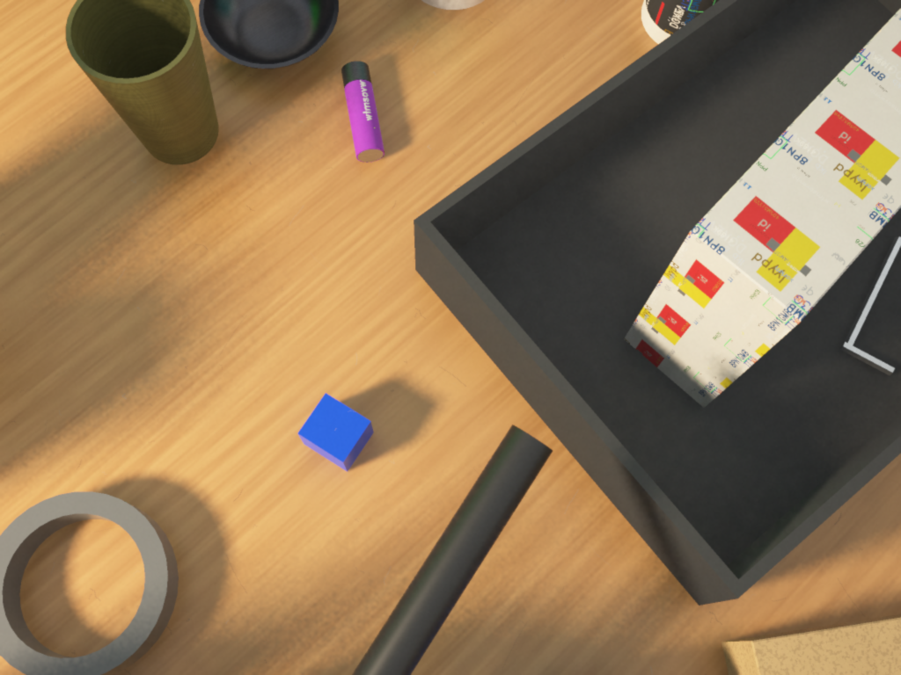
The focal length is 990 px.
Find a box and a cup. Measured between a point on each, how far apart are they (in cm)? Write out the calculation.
Box: pixel (781, 229), depth: about 45.0 cm
Cup: pixel (142, 49), depth: about 59.9 cm
Difference in the image plane: about 36.0 cm
Depth difference = 59.9 - 45.0 = 14.9 cm
Total distance = sqrt(difference in the image plane^2 + depth difference^2) = sqrt(36.0^2 + 14.9^2) = 39.0 cm
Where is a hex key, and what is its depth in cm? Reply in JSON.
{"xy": [867, 309], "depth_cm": 60.8}
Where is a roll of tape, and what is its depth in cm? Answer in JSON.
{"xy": [148, 612], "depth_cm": 53.0}
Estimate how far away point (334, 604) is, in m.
0.557
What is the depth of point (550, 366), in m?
0.523
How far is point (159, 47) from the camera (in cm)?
60.2
